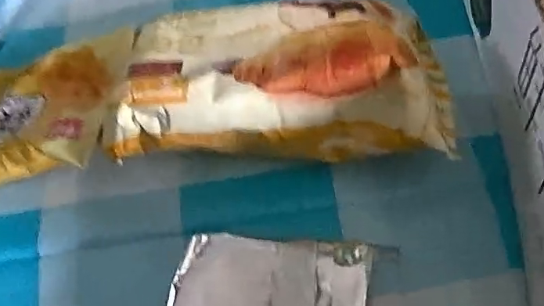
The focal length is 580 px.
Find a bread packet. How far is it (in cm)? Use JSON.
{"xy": [330, 80], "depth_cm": 18.5}
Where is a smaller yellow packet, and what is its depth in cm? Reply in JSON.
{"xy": [38, 119], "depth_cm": 22.4}
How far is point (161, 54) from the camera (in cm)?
20.4
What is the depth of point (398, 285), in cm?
19.1
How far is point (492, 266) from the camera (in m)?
0.19
